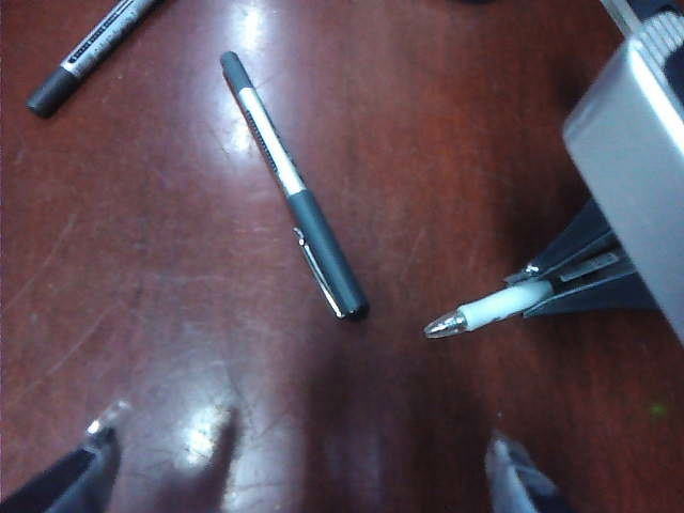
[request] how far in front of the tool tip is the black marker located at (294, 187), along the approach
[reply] Around 13.2 cm forward.
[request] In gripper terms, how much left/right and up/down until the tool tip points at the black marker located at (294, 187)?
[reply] I'd say 1.6 cm left and 0.5 cm up.
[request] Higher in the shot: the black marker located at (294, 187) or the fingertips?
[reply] In the shot, the black marker located at (294, 187) appears higher than the fingertips.
